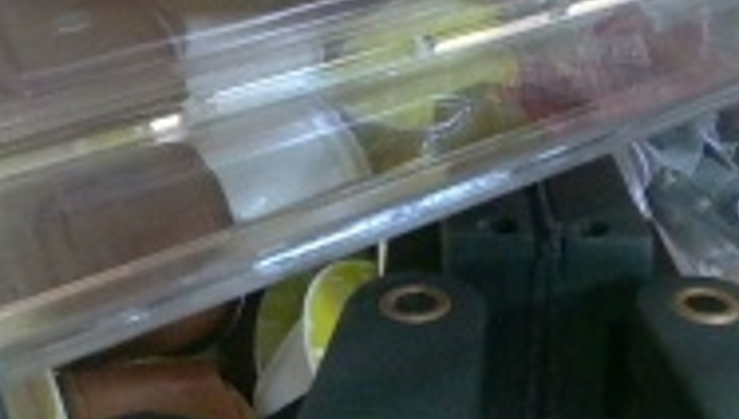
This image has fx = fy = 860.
Does the camera see point (x=420, y=254) from a shorter distance than point (x=701, y=381)?
A) Yes
B) No
Answer:
B
how far away is point (x=199, y=377) from point (x=191, y=349)
Answer:
10mm
How far from the camera would you say point (x=669, y=136) is?
A) 356mm
B) 523mm
C) 242mm
Answer:
C
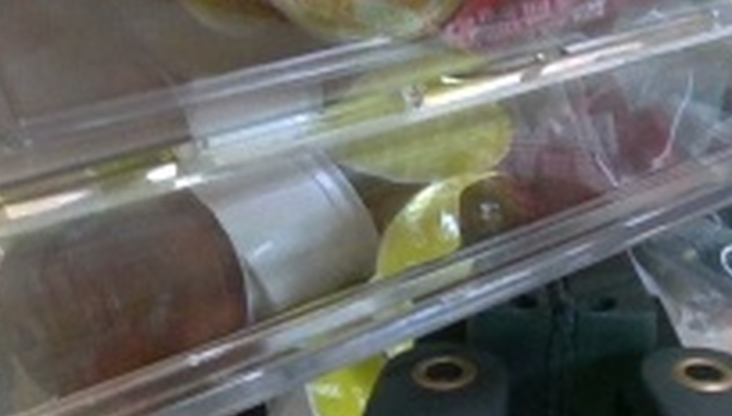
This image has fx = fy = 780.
Does the camera see point (x=400, y=148) from a shorter distance than point (x=561, y=328)?
A) Yes
B) No
Answer:
B
how far away is point (x=34, y=260) from point (x=561, y=328)
A) 22mm
B) 91mm
C) 185mm
D) 45mm
Answer:
B
How far from the camera would you say point (x=669, y=281) is?
A) 642mm
B) 373mm
C) 217mm
Answer:
C
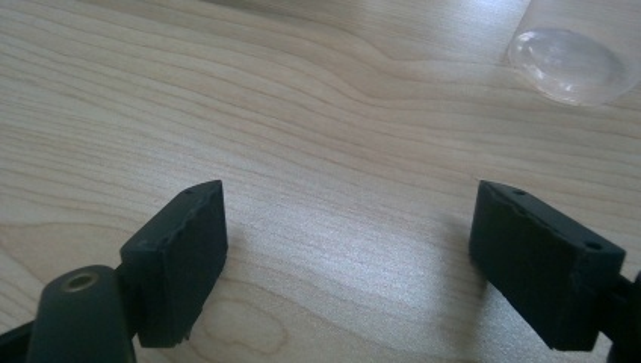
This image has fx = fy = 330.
Does the camera see point (x=171, y=263) from a shorter distance than point (x=481, y=24)?
A) Yes
B) No
Answer:
A
how far away is point (x=281, y=38) from the disc @ (x=570, y=64)
A) 128mm
B) 84mm
C) 55mm
D) 36mm
Answer:
A
How far from the camera would you say point (x=407, y=86) is?
A) 137mm
B) 279mm
Answer:
A
